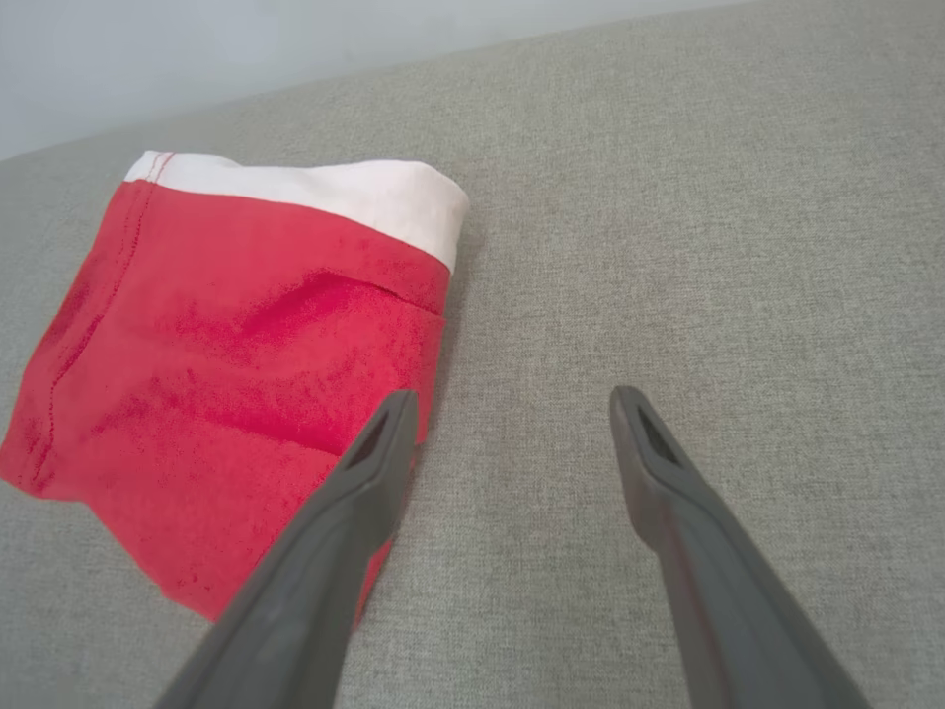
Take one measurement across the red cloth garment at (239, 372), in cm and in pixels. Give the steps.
Real span ≈ 16.7 cm
Opposite edges: (142, 567), (344, 165)
Span in the image = √((344 − 142)² + (567 − 165)²) = 450 px
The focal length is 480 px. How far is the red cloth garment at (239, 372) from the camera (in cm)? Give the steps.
Distance = focal length × real span ÷ span in the image = 480 × 16.7 ÷ 450 = 17.8 cm
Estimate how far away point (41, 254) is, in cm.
29.9
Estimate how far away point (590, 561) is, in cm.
16.9
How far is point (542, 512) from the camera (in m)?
0.18
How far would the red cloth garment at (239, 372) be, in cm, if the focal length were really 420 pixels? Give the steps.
Distance = focal length × real span ÷ span in the image = 420 × 16.7 ÷ 450 = 15.6 cm
